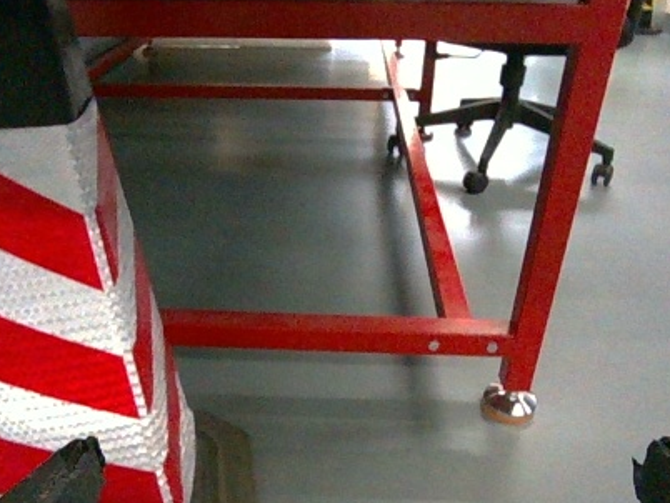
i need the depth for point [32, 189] 52.4 cm
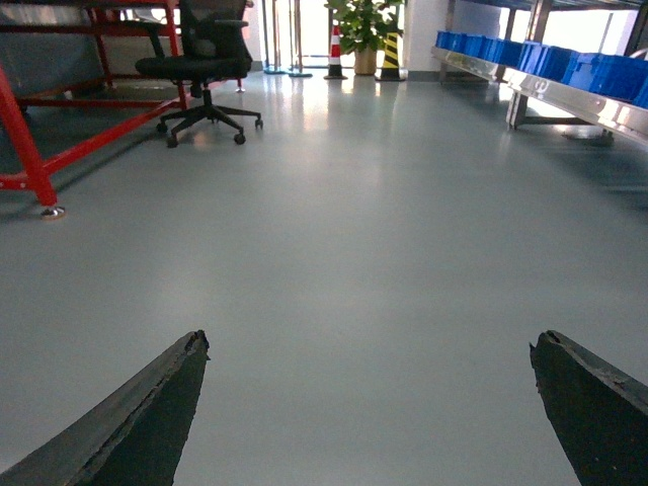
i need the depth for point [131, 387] 7.6 cm
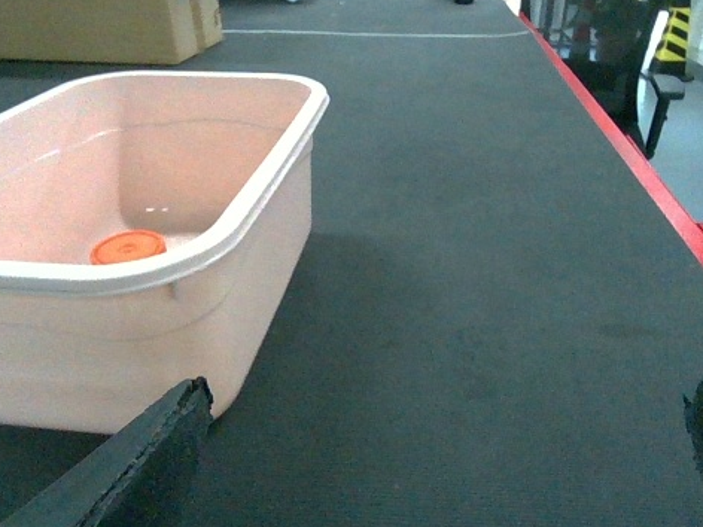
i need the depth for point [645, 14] 189.8 cm
